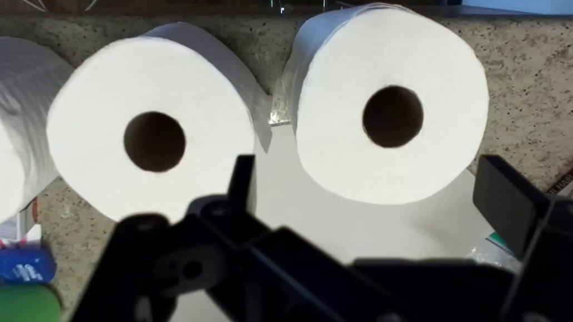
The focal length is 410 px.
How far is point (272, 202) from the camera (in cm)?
43.5
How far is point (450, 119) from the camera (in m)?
0.272
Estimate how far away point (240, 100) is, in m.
0.261
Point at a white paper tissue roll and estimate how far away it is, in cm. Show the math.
Position in the image: (384, 80)
Edges: (370, 5), (407, 202)
Span in pixels = √((407 - 370)² + (202 - 5)²) = 200 px
Actual span ≈ 13.9 cm
Depth = focal length · actual span / span in pixels = 410 · 13.9 / 200 = 28.5 cm
